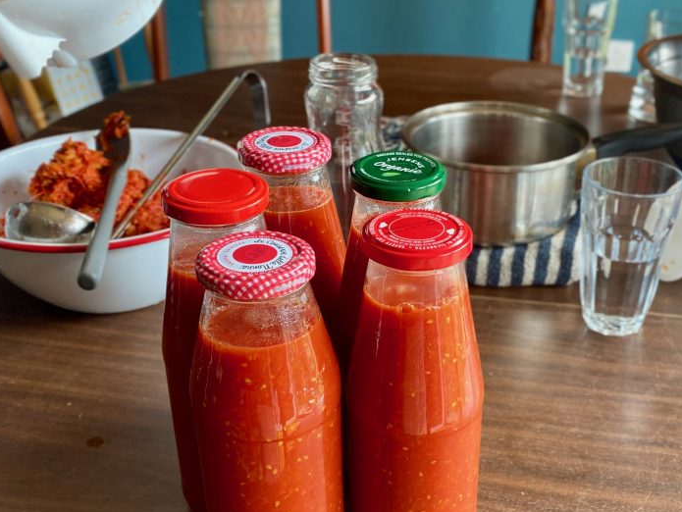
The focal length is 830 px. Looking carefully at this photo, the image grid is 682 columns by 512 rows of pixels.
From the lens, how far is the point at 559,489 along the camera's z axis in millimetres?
623

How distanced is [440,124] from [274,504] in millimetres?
603

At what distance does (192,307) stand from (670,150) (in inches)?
31.3

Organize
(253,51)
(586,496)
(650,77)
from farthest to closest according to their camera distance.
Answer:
1. (253,51)
2. (650,77)
3. (586,496)

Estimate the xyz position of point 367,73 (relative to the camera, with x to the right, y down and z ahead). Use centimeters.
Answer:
(3, -19, 88)

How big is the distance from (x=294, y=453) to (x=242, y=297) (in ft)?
0.35

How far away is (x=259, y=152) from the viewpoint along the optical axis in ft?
1.82

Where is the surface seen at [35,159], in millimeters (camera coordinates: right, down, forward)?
(-347, -109, 1004)

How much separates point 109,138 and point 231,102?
472 millimetres

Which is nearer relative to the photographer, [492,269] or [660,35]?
[492,269]

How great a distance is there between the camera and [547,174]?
0.86m

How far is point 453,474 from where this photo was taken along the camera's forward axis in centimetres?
51

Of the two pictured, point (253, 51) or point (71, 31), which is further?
point (253, 51)

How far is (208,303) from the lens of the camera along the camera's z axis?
482mm

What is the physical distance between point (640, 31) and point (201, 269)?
276 cm

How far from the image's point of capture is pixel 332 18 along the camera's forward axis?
3.11 m

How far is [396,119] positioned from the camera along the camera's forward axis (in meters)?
1.27

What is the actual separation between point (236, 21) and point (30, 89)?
1.08 m

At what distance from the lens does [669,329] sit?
83cm

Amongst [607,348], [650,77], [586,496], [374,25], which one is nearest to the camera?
[586,496]

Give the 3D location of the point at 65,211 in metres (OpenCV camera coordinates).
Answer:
(-0.28, -0.04, 0.88)

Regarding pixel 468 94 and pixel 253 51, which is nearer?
pixel 468 94

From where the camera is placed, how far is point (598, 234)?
0.82 meters
